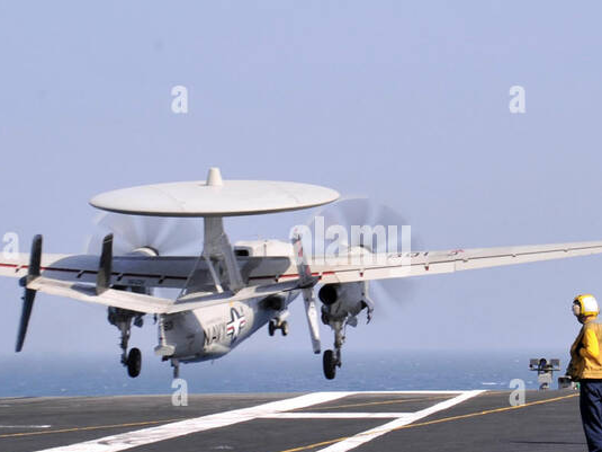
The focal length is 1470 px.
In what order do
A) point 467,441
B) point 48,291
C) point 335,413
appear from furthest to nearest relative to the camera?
point 48,291, point 335,413, point 467,441

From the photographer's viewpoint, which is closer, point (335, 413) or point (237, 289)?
point (335, 413)

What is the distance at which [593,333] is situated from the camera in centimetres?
1854

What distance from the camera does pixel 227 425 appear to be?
3004 centimetres

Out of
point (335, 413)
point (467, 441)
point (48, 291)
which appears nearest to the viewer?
point (467, 441)

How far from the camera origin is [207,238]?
4601 centimetres

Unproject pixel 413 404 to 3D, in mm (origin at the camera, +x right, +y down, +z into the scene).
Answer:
(2857, 4514, 36994)

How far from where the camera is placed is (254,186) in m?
49.6

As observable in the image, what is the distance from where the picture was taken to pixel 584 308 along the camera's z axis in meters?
18.9

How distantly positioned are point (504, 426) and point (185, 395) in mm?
14038

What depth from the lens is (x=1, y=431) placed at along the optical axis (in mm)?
29875

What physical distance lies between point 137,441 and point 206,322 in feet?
50.0

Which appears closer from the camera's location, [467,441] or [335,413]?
[467,441]

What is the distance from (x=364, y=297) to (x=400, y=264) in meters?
1.66

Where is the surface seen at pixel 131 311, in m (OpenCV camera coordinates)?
(-5.12, 2.58, 44.28)

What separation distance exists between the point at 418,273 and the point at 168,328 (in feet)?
34.4

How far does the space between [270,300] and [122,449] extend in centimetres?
2083

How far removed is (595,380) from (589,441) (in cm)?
79

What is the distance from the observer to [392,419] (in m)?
31.3

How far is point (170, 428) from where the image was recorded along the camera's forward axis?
29.4m

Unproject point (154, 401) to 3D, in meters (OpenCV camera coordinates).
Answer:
(-4.10, 4.93, 41.09)

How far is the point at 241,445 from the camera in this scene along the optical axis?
2525 cm

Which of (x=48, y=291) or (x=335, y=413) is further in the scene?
(x=48, y=291)
